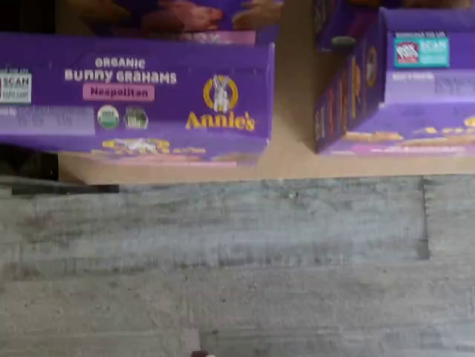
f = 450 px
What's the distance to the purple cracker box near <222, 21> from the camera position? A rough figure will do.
0.30 m
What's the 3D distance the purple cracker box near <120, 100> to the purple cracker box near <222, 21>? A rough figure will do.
0.13 m
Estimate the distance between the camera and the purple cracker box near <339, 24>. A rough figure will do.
0.35 m
